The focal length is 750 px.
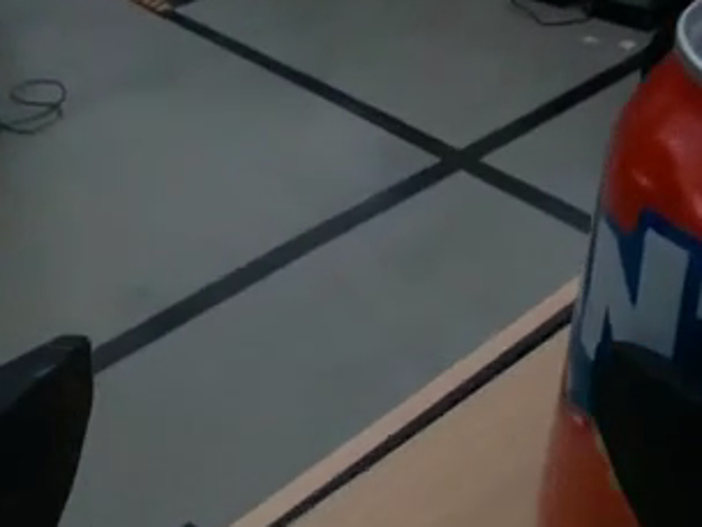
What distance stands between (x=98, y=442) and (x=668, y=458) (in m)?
1.46

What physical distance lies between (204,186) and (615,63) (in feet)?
4.58

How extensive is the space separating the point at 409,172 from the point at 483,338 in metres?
0.64

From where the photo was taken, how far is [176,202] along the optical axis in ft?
6.56

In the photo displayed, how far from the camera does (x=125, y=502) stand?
1.31 metres

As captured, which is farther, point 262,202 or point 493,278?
point 262,202

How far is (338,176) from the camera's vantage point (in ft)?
6.78

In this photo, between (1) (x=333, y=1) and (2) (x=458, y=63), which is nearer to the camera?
(2) (x=458, y=63)

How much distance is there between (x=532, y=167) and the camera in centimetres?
205.1

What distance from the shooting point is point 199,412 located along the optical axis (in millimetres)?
1459

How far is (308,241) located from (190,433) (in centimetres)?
61.0

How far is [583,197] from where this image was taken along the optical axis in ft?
6.36

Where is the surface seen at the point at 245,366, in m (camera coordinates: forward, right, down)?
(1.545, -0.221, 0.212)

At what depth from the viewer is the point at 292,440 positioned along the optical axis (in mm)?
1405

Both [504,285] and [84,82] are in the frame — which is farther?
[84,82]

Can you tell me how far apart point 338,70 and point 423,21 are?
48.7 centimetres

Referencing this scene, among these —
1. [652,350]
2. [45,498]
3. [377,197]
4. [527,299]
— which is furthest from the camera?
[377,197]

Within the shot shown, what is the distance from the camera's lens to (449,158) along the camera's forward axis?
6.930 feet

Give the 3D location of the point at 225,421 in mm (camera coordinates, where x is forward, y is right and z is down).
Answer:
(1443, -247, 306)

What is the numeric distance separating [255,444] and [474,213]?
0.84 m

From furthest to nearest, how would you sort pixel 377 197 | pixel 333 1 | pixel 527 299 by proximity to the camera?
pixel 333 1 → pixel 377 197 → pixel 527 299

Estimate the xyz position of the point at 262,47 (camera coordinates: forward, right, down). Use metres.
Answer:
(2.717, -0.331, -0.795)

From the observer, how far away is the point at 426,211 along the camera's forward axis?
6.319 feet
